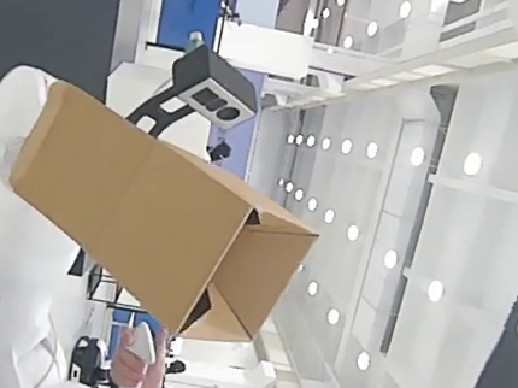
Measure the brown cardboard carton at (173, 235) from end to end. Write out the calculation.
True size ≈ 19.1 cm
Opposite edges: (26, 142), (277, 300)
Size in pixels = √((277 − 26)² + (300 − 142)²) = 297 px
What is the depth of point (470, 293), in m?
6.227
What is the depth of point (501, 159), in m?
6.185
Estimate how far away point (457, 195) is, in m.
6.659
